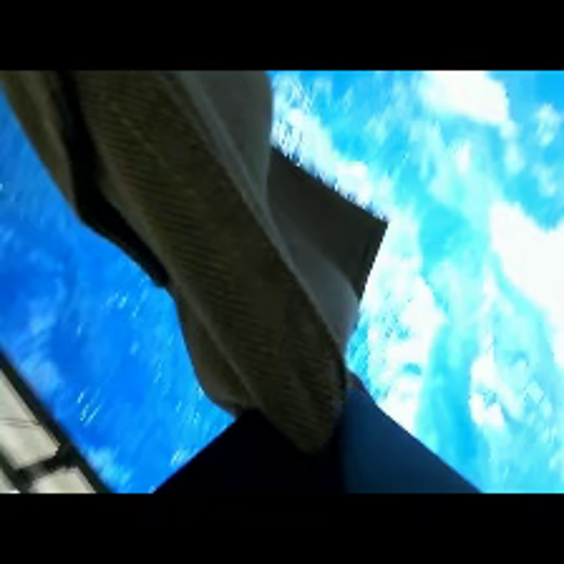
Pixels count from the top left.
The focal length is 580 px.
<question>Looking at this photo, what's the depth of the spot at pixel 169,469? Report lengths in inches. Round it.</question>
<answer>21 inches from the camera.</answer>
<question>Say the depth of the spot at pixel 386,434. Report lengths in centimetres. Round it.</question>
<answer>Roughly 12 centimetres from the viewpoint.</answer>
